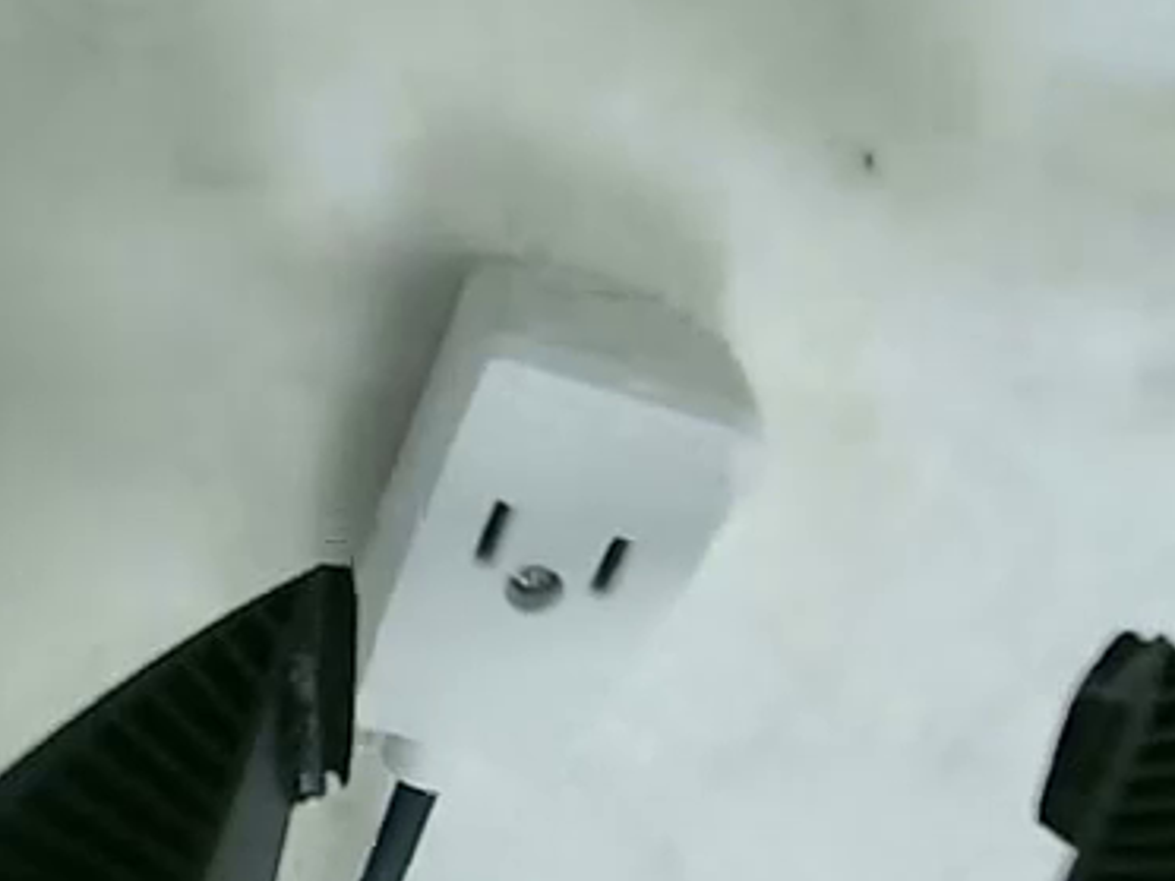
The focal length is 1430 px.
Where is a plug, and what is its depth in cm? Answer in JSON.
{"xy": [576, 449], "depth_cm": 14.9}
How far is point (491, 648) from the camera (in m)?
0.163
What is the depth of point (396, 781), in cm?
18.6
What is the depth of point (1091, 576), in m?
0.175
